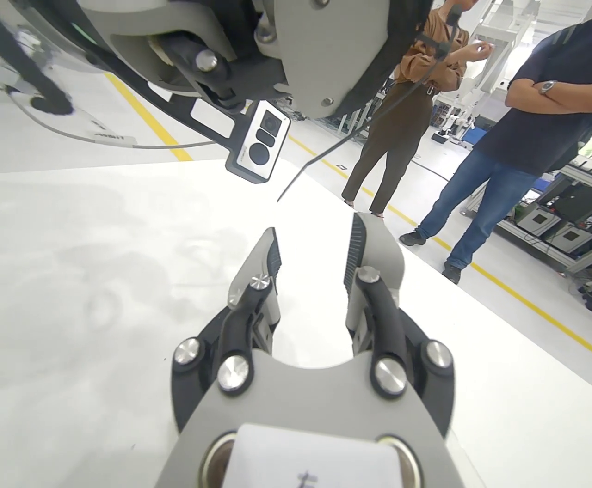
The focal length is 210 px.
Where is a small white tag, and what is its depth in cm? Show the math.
Pixel: (268, 456)
Edges: (231, 456), (397, 456)
Size in pixels = 397 - 231 = 166 px
Physical size ≈ 3.5 cm
Distance from the camera = focal length * physical size / size in pixels = 210 * 3.5 / 166 = 4.4 cm
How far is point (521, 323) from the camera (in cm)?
141.4
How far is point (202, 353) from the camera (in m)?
0.07
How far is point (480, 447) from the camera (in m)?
0.20
